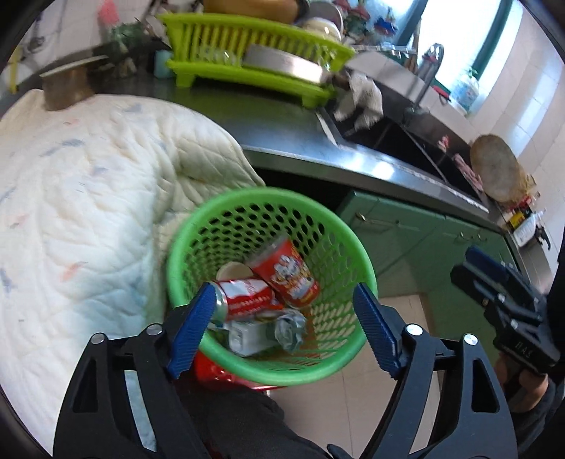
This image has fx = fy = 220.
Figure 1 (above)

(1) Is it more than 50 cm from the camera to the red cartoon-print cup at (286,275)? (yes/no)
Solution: no
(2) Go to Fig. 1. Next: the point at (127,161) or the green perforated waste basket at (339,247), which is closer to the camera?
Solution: the point at (127,161)
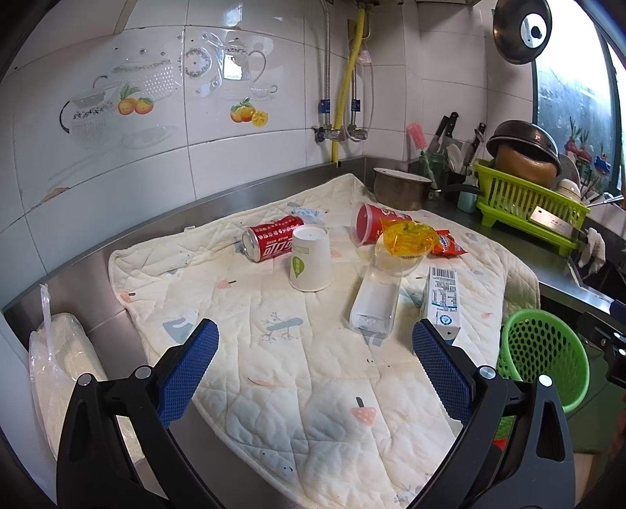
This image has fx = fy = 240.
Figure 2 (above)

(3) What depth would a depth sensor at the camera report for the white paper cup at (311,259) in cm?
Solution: about 34 cm
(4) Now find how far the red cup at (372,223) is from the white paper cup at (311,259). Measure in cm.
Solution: about 16 cm
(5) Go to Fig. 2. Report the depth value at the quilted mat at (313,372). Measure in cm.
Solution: about 24 cm
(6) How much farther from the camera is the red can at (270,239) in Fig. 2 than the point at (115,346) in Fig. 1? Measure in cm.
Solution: 35 cm
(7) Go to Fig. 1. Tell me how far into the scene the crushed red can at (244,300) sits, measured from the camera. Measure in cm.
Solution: about 30 cm
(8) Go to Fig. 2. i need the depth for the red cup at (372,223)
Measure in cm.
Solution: about 44 cm
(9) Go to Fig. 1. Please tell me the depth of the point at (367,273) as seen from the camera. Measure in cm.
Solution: about 29 cm
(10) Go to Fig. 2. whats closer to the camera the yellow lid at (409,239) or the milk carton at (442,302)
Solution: the milk carton
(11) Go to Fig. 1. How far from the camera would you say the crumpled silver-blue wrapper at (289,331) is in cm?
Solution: about 33 cm
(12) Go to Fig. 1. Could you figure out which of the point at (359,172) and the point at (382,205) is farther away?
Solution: the point at (382,205)
